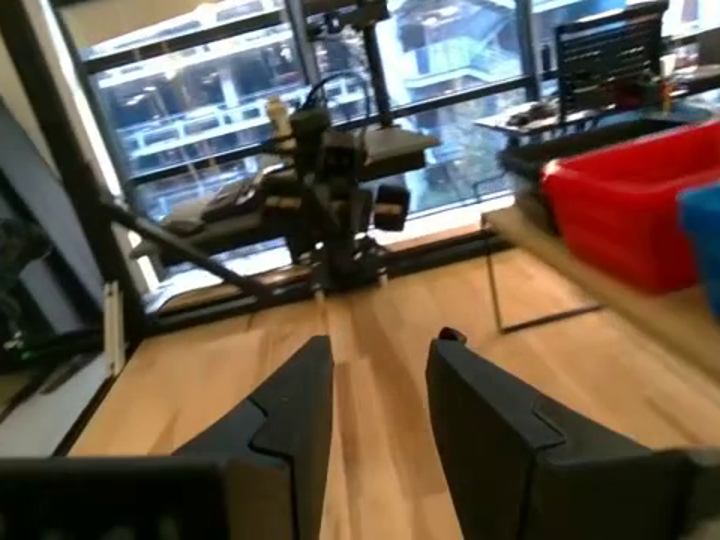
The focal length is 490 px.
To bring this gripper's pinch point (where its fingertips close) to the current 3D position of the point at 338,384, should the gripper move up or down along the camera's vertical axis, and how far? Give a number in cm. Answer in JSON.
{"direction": "down", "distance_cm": 11.3}

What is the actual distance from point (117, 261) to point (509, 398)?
77.1 centimetres

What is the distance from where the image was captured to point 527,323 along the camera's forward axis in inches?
23.39

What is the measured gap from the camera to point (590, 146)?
1.488 ft

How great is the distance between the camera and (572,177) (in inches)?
13.14

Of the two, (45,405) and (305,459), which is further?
(45,405)

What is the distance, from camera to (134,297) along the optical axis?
76.3 centimetres

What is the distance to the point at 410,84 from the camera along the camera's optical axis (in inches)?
135.67

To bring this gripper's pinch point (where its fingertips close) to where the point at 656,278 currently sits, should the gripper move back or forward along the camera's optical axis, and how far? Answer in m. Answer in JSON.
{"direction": "forward", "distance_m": 0.191}

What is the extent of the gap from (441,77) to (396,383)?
3.30m

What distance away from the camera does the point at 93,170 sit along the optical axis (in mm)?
683

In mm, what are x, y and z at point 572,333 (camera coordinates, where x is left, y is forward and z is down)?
(-237, 555, 72)

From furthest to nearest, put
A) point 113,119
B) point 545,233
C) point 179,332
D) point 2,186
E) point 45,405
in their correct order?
point 113,119, point 2,186, point 179,332, point 45,405, point 545,233

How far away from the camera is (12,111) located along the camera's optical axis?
2607mm

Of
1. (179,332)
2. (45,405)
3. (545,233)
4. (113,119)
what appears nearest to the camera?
(545,233)

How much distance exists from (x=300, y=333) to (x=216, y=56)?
315.5cm

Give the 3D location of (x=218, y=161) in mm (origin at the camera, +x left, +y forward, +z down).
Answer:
(1032, 3476, -789)

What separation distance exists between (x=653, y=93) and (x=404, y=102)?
1.58 m

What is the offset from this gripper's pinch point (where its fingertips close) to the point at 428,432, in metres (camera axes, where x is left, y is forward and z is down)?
(-0.058, 0.345, 0.133)

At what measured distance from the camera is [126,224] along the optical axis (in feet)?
2.43

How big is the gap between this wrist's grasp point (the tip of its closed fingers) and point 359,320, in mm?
586

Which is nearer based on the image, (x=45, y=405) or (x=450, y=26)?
(x=45, y=405)

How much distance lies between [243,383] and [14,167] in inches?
103.18

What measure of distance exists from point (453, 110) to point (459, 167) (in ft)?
1.46

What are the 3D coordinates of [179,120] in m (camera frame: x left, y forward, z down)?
(1.274, 3.349, -1.050)

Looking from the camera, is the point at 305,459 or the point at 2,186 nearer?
the point at 305,459

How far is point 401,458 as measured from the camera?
430 mm
